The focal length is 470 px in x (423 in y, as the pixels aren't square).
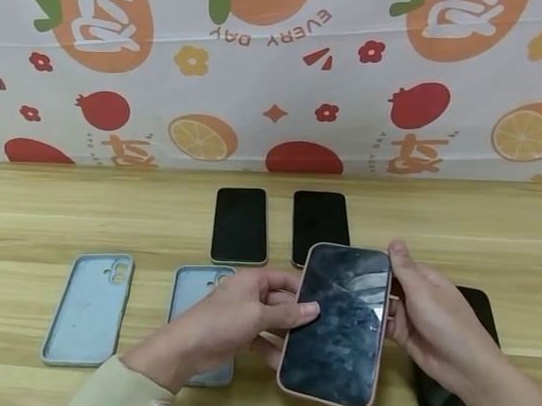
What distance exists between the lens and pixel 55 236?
0.58m

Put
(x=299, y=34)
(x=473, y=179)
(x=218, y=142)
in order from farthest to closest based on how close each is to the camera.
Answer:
(x=473, y=179), (x=218, y=142), (x=299, y=34)

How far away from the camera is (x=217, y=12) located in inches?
20.23

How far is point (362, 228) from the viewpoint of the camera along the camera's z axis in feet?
2.08

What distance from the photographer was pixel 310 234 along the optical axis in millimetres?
764

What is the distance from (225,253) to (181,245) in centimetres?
27.4

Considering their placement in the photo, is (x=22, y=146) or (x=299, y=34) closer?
(x=299, y=34)

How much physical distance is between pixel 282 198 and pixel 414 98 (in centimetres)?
22.6

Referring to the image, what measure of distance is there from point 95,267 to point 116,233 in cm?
6.2

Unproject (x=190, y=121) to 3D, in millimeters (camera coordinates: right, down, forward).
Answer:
(-111, -126, 639)

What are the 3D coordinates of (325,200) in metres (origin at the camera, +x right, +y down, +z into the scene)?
(0.083, -0.006, 0.769)

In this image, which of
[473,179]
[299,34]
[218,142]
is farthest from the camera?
[473,179]

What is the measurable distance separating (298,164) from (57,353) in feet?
1.39

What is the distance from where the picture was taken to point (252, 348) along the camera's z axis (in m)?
0.43

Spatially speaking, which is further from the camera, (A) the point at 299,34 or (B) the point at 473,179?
(B) the point at 473,179

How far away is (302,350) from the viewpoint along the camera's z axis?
0.42 metres

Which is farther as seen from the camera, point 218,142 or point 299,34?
point 218,142

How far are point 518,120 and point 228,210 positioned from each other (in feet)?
1.53

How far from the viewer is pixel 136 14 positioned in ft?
1.67

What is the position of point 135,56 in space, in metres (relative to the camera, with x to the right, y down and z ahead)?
(-0.167, -0.201, 0.551)

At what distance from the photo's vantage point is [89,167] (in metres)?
0.71

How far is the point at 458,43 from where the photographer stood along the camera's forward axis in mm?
568

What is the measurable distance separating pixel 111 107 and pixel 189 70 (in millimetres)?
131
